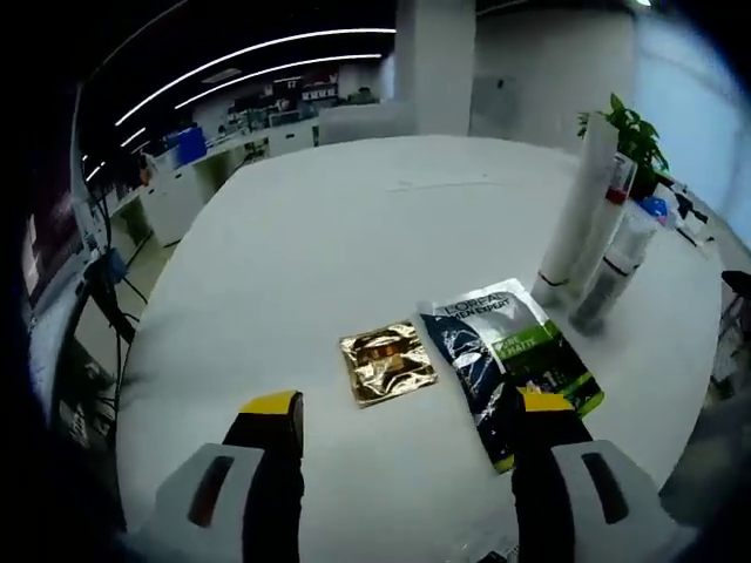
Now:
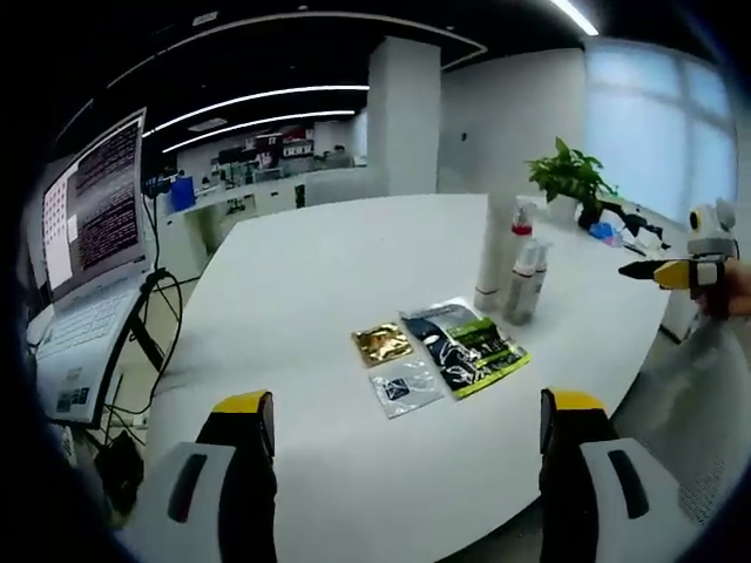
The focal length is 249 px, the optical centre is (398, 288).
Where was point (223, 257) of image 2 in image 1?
[211, 211]
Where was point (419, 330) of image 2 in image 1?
[447, 340]
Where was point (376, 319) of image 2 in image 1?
[382, 311]
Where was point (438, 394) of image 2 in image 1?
[464, 461]
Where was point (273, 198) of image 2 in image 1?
[289, 140]
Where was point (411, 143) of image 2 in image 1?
[442, 86]
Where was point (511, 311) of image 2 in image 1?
[585, 317]
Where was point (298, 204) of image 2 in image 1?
[315, 144]
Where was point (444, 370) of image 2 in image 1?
[481, 421]
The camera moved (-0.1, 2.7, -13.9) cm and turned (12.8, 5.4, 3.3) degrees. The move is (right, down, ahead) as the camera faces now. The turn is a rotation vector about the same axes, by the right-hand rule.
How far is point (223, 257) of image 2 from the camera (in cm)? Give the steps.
Match in image 1: (211, 211)
Lens distortion: too large to triangulate
Estimated depth: about 56.3 cm
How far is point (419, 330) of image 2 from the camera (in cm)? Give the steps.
Match in image 1: (447, 340)
Lens distortion: small
Corrected for the turn = (447, 340) rotated by (-12.8, -5.4, -3.3) degrees = (430, 398)
Shift in y = 398 - 330 = 68 px
Pixels from centre = 398 - 288 = 110 px
Depth = (focal length * move down - pixels from centre * move ahead) / shift = (249 * 2.7 - 110 * (-13.9)) / 68 = (672.3 - (-1529)) / 68 = 2201.3 / 68 = 32.4 cm
